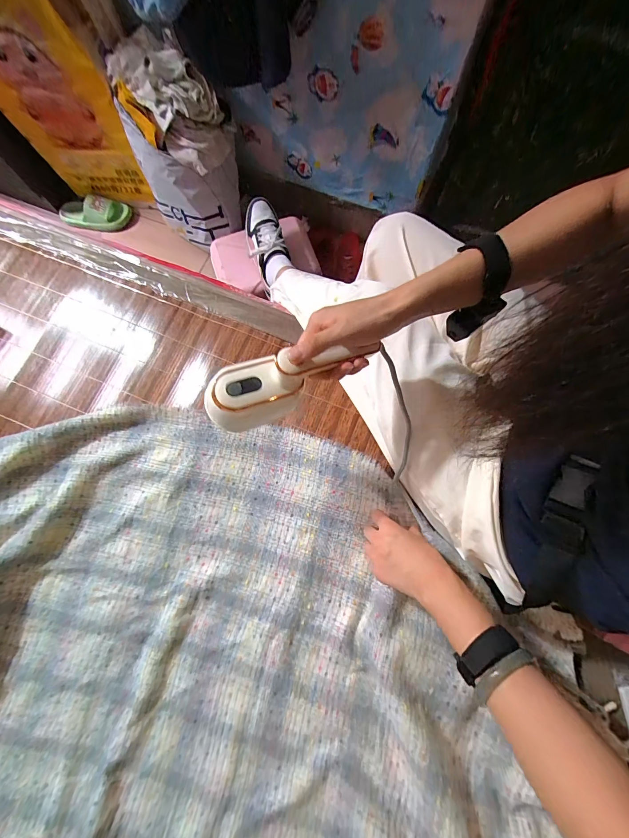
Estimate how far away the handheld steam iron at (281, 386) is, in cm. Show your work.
Edges: (204, 406), (357, 358)
Physical span parallel to the image plane ~ 18.0 cm
Apparent span = sqrt((357 - 204)**2 + (406 - 358)**2) = 160 px
Focal length ~ 330 px
Depth = focal length * physical span / apparent span = 330 * 18.0 / 160 = 37.1 cm
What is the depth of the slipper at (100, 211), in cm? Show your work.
Edges: (61, 207), (133, 221)
Physical span parallel to the image plane ~ 25.3 cm
Apparent span = sqrt((133 - 61)**2 + (221 - 207)**2) = 73 px
Depth = focal length * physical span / apparent span = 330 * 25.3 / 73 = 114.4 cm
